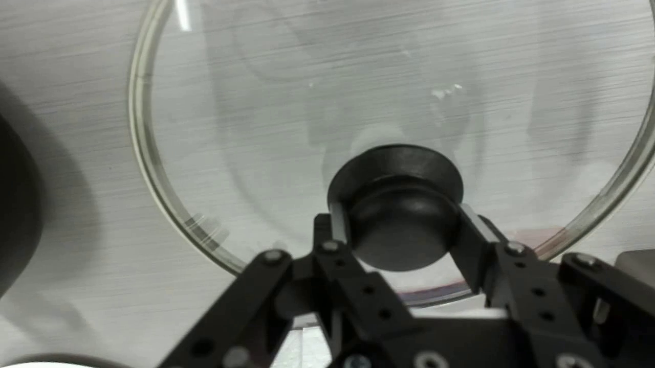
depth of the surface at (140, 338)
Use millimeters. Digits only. 426
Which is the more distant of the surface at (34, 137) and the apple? not in this picture
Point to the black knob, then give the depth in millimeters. (404, 230), 158 millimetres
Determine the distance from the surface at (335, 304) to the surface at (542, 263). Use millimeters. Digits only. 70
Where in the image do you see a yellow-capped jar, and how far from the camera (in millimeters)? yellow-capped jar not found
